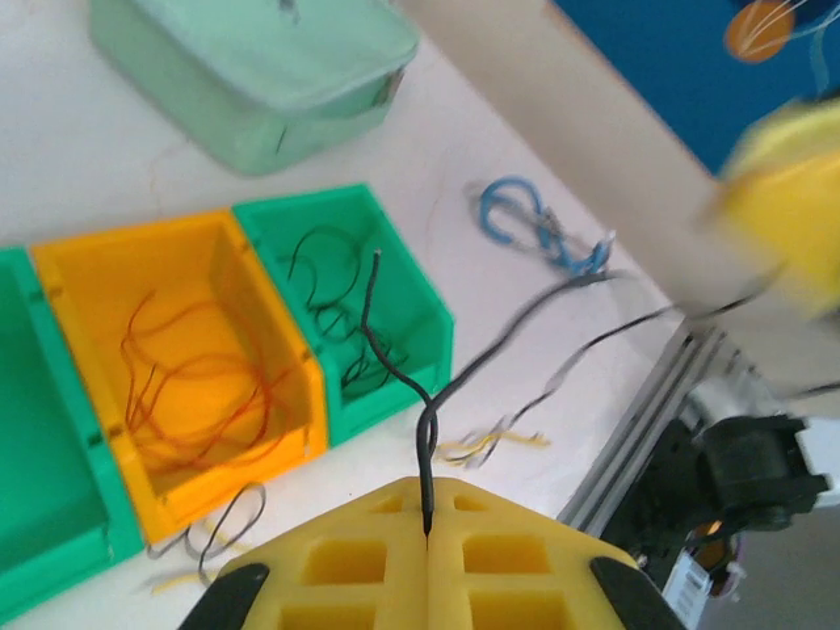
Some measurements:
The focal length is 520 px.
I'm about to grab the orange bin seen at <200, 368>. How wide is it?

0.121 meters.

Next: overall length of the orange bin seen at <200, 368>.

0.174 meters.

